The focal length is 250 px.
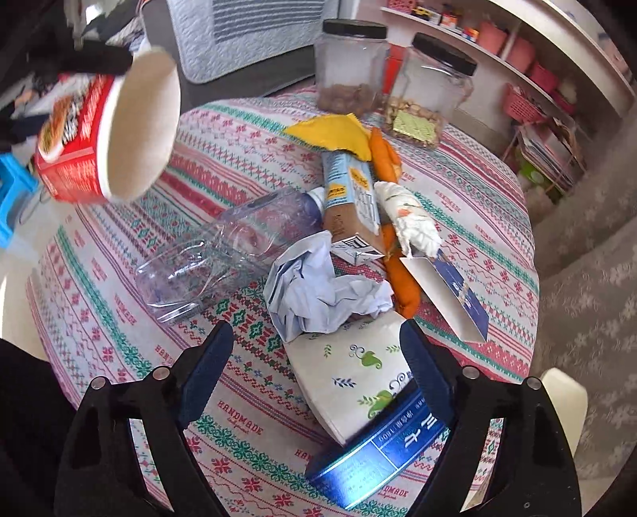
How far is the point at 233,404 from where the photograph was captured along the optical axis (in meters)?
0.157

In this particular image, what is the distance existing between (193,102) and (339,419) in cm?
73.4

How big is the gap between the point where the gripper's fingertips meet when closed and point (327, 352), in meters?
0.025

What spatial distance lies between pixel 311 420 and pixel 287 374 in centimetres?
4.3

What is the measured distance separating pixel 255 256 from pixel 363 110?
0.924 feet

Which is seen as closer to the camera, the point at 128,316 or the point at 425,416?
the point at 425,416

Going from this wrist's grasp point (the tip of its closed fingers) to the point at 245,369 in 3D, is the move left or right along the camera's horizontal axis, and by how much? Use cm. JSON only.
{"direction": "left", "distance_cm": 5.8}

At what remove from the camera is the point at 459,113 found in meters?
0.861

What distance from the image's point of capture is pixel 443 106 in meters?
0.250

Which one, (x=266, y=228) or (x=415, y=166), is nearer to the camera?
(x=266, y=228)

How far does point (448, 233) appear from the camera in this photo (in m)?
0.253

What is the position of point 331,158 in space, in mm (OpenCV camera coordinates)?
(12, -95, 216)

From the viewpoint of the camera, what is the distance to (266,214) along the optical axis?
19.3 cm

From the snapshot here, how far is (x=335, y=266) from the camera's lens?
0.221 metres

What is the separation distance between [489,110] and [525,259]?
3.167ft

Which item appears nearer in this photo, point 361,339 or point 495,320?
point 361,339

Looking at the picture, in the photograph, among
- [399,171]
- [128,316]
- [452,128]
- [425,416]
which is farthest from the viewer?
[452,128]

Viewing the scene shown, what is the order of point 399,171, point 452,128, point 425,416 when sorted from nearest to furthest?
point 425,416
point 399,171
point 452,128

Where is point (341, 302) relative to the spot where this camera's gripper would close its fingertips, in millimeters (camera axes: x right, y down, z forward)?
(13, -9, 24)

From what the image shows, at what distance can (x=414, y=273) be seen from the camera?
18.9cm

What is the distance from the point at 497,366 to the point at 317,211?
0.241m

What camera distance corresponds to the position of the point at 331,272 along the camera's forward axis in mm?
162

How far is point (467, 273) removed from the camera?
23.2cm

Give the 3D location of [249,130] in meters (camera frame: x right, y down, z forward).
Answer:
(-0.097, -0.178, 0.298)

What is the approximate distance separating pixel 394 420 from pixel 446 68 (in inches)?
13.79

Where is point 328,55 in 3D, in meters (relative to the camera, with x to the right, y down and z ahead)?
(0.013, -0.277, 0.248)

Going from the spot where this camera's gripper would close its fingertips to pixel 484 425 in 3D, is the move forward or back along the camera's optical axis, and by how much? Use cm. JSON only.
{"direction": "back", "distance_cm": 8.4}
